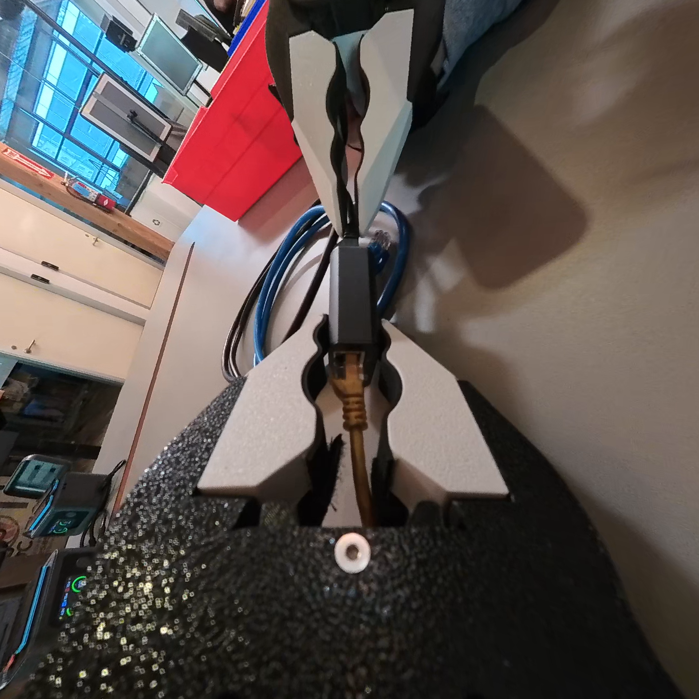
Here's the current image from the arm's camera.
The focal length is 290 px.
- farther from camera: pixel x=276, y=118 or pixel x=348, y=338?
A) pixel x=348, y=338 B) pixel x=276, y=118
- B
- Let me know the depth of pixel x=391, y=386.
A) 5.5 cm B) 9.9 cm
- B
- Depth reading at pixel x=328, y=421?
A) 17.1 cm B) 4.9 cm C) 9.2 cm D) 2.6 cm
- A
